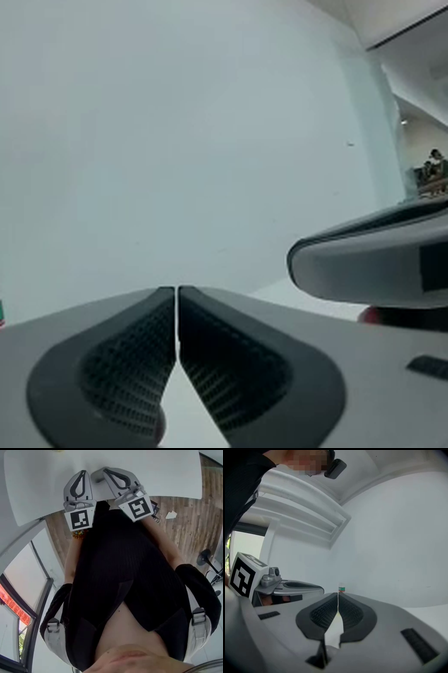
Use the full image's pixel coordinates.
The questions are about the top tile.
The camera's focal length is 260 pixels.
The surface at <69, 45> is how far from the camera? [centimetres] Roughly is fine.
Maybe 58 centimeters.
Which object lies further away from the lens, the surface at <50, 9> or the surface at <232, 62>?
The surface at <232, 62>, it's more distant.
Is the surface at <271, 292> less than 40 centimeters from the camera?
no
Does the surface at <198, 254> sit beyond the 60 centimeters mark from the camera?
yes
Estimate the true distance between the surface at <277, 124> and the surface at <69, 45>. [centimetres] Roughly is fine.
I get 89 centimeters.
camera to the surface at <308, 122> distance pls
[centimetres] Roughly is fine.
123 centimeters, roughly.
